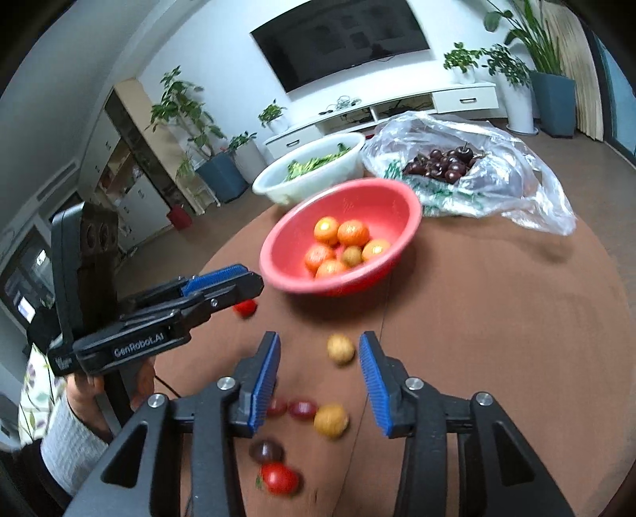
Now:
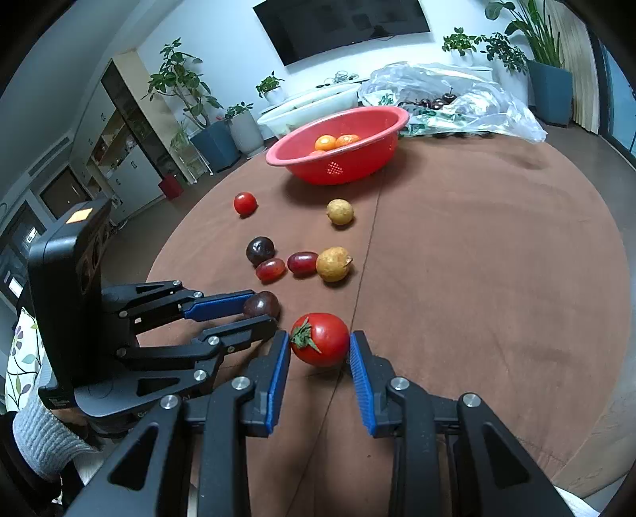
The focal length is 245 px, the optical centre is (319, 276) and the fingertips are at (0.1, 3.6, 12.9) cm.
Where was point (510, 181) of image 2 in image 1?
[529, 292]
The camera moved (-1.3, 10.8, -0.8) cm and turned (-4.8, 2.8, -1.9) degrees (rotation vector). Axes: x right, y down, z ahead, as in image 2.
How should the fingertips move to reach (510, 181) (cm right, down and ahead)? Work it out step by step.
Same point in image 1: (529, 292)
Lens distortion: too large to triangulate
Depth by eye ≈ 18.7 cm
Right of the camera ≈ 20.4 cm
Down from the camera ≈ -10.1 cm
Offset = (right, down, depth) − fingertips = (20.4, -10.1, 18.7) − (0.1, 3.6, 12.9) = (20.3, -13.7, 5.8) cm
Would closing now pinch that exact spot? no
